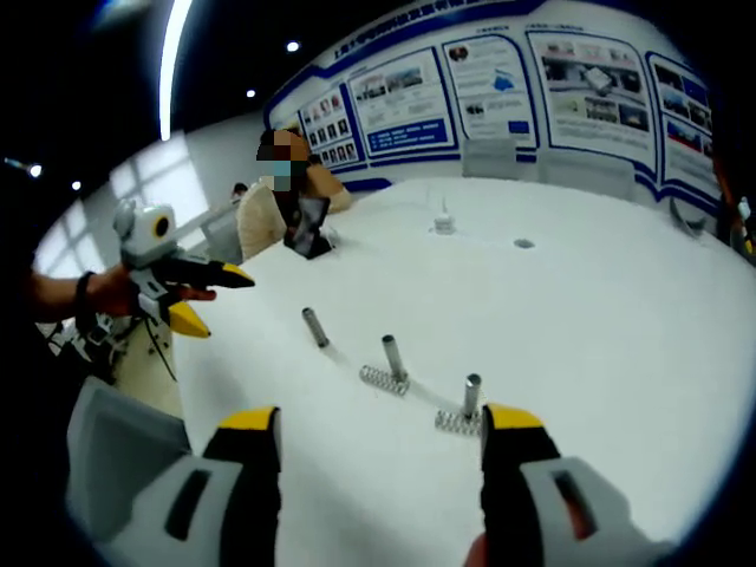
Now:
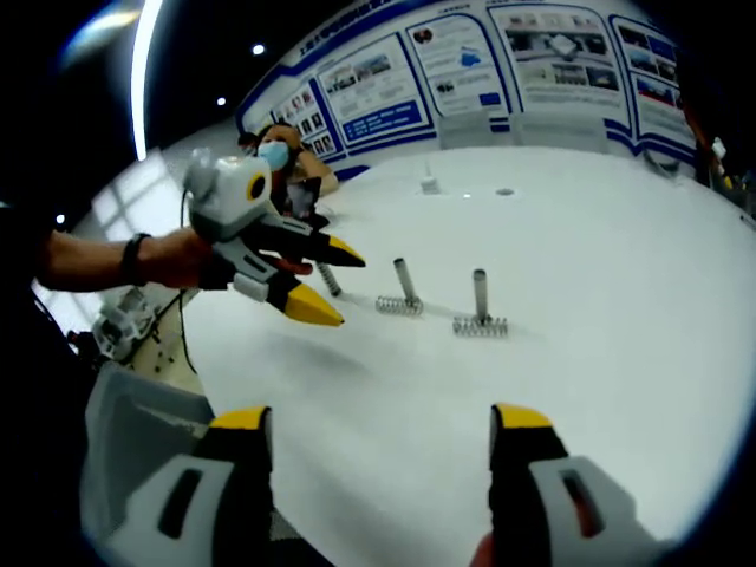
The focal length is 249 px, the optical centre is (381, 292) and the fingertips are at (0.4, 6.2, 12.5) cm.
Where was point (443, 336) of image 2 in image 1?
[425, 425]
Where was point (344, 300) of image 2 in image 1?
[328, 356]
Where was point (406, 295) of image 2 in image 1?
[393, 372]
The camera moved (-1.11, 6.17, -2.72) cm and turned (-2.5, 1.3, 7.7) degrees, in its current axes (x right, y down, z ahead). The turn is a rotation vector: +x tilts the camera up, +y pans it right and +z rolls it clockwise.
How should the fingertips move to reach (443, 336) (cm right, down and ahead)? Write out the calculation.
Match in image 1: (425, 425)
Lens distortion: too large to triangulate
Depth ≈ 22.7 cm
Right of the camera ≈ 5.8 cm
Down from the camera ≈ 4.1 cm
Offset = (right, down, depth) - fingertips = (5.8, 4.1, 22.7) - (0.4, 6.2, 12.5) = (5.4, -2.1, 10.2) cm
Between the fingers? no
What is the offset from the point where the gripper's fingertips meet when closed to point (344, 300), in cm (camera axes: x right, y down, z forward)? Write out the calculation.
Match in image 1: (328, 356)
Lens distortion: small
Corrected for the turn = (328, 356) rotated by (2.5, -1.3, -7.7) degrees = (331, 352)
Disparity in y = 352 - 300 = 52 px
Pixels from centre = 352 - 292 = 60 px
Depth = (focal length · move down - pixels from centre · move ahead) / disparity = (249 · 6.17 - 60 · (-2.72)) / 52 = (1536.33 - (-163.2)) / 52 = 1699.53 / 52 = 32.7 cm
Right of the camera = (x - centre x) · depth / focal length = (344 - 381) · 32.7 / 249 = -4.9 cm
Down from the camera = (y - centre y) · depth / focal length = (300 - 292) · 32.7 / 249 = 1.1 cm
Offset = (right, down, depth) - fingertips = (-4.9, 1.1, 32.7) - (0.4, 6.2, 12.5) = (-5.3, -5.1, 20.2) cm
Between the fingers? no
